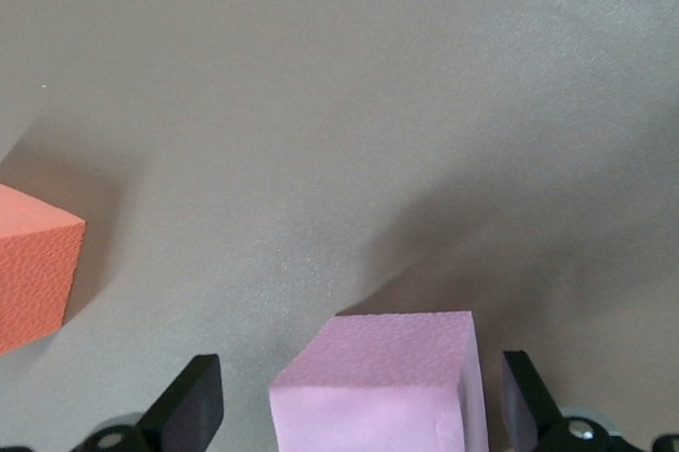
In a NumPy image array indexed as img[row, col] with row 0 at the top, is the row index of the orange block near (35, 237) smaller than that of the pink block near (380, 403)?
yes
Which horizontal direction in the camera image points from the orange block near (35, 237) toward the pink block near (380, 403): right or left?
right
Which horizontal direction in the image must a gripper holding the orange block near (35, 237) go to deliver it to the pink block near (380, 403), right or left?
right
